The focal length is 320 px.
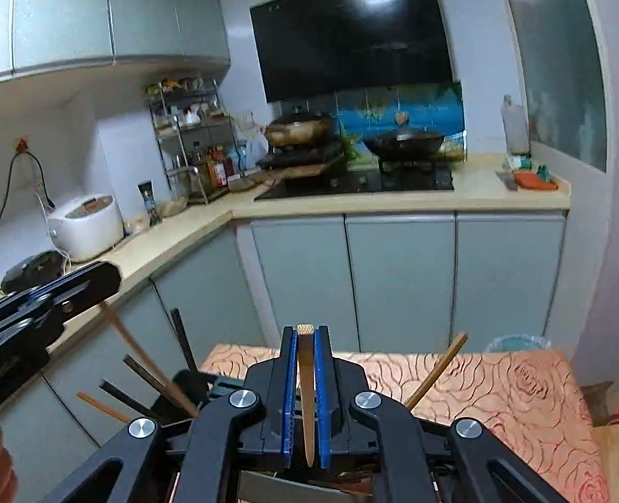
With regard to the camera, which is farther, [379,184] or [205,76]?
[205,76]

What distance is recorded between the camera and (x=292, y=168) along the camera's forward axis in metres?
1.185

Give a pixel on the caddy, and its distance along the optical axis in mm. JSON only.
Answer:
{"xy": [308, 501], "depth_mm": 243}

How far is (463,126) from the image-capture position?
125.2 centimetres

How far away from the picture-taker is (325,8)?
43.61 inches

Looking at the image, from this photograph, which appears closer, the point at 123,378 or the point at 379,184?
the point at 123,378

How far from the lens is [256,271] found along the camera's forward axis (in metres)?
1.292

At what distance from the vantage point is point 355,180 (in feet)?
4.014

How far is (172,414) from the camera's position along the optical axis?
29.3 cm

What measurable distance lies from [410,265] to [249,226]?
0.606 m

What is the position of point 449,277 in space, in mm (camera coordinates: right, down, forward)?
(470, 85, 1008)

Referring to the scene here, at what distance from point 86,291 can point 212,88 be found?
1.645 metres

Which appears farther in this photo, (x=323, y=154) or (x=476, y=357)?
(x=323, y=154)

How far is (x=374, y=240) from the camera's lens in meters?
1.052

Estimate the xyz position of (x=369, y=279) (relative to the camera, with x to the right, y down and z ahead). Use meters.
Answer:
(0.212, 0.098, 1.124)

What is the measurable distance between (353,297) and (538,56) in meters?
1.184

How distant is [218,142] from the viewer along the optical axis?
1556mm

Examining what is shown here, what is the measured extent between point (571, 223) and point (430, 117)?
798mm
